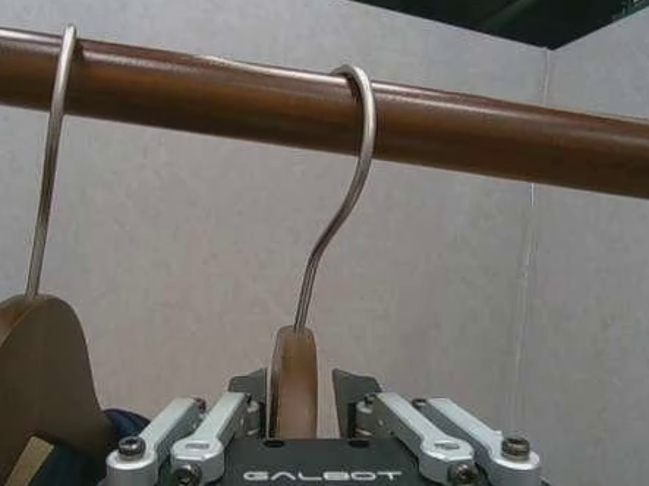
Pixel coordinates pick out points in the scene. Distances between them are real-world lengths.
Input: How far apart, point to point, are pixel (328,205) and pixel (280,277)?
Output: Close to 20.9 cm.
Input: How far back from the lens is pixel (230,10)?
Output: Estimated at 126.9 cm.
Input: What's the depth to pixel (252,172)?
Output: Looks like 136.0 cm.
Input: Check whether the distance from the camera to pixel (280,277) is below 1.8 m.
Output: yes
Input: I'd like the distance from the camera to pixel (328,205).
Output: Roughly 140.7 cm.
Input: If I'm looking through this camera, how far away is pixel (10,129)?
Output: Looks like 123.4 cm.
